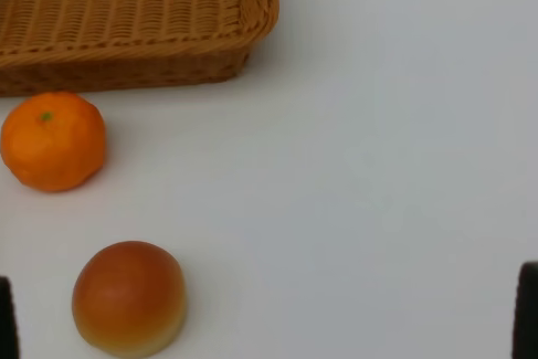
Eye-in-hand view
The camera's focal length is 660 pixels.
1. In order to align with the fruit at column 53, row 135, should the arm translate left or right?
left
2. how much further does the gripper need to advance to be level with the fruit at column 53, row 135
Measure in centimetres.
30.7 cm
